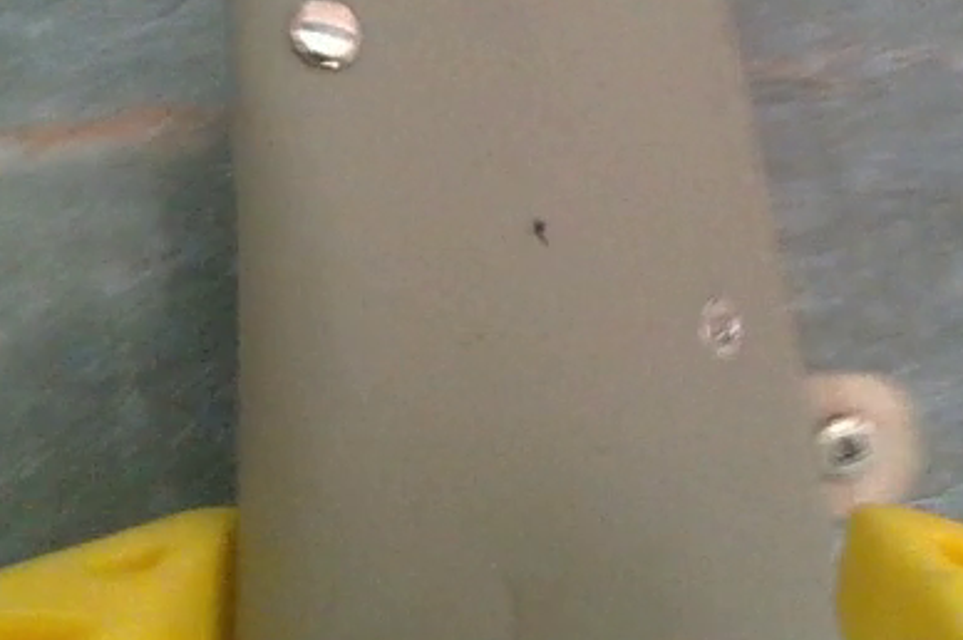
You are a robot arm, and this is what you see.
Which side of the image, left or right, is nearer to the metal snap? left
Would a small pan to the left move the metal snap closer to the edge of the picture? no
